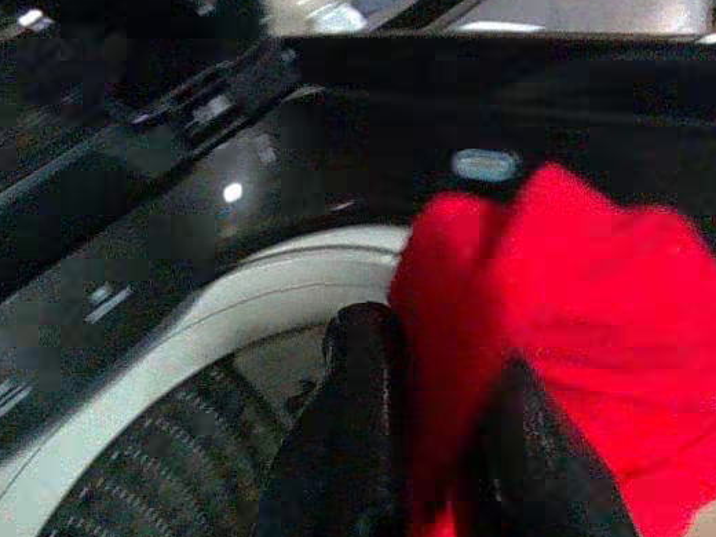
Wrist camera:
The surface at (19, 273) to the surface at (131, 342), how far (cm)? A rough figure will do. 10 cm.
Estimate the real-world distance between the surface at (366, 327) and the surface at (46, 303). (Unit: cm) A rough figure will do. 32 cm.
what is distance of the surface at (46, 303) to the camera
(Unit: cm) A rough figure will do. 34 cm.
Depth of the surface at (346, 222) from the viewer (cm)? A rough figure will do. 40 cm.
